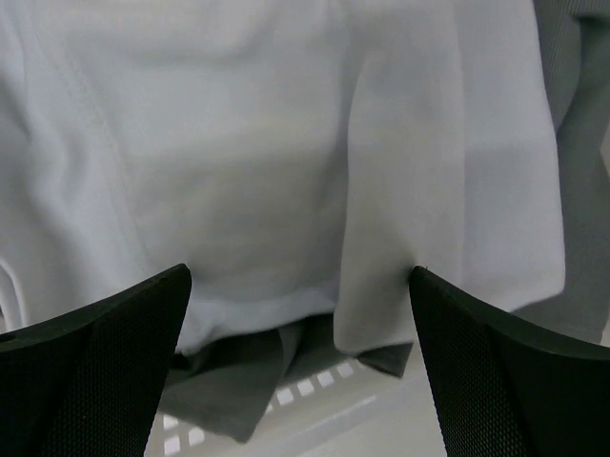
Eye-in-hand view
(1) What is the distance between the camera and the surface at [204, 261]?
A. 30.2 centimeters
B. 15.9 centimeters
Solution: B. 15.9 centimeters
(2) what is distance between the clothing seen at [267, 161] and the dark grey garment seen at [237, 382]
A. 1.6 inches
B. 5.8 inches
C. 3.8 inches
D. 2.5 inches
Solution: C. 3.8 inches
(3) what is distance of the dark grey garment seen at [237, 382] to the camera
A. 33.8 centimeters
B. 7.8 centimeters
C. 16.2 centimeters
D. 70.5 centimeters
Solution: C. 16.2 centimeters
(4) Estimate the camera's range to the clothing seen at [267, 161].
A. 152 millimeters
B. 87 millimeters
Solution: A. 152 millimeters
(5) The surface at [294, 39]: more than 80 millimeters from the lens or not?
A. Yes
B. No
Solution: A. Yes
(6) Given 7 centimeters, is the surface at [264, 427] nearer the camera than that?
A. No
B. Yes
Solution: A. No
